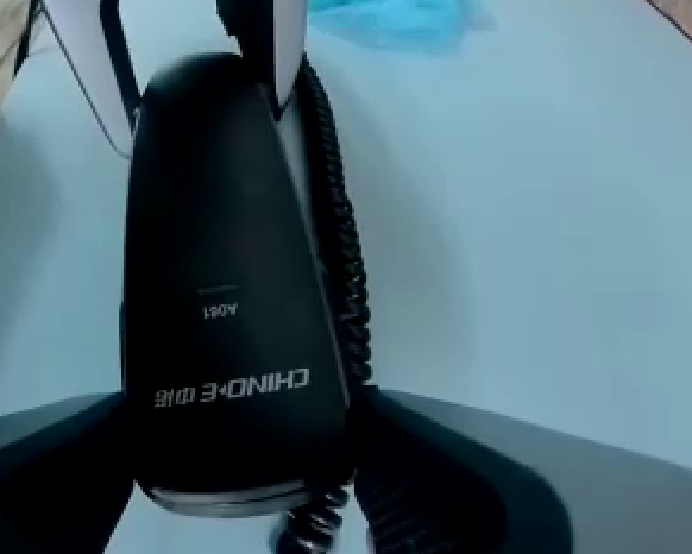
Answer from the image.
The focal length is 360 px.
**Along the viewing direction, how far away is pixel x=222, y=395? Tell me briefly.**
82 mm from the camera.

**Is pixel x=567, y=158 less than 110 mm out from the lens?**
No.

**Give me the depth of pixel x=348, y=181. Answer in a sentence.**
Its depth is about 179 mm.

